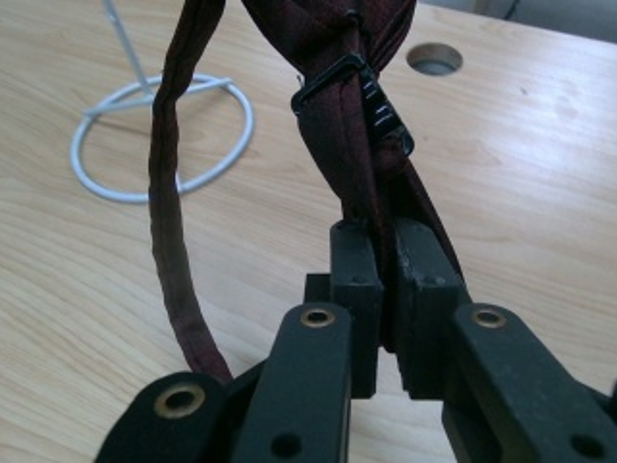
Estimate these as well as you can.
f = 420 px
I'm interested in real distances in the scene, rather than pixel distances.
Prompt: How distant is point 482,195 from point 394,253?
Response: about 20.3 cm

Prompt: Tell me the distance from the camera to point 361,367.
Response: about 8.2 cm

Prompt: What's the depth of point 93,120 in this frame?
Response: about 34.5 cm

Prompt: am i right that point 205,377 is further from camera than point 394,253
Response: no

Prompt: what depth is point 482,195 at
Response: about 27.0 cm

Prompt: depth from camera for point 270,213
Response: about 27.8 cm

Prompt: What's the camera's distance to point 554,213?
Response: about 25.6 cm

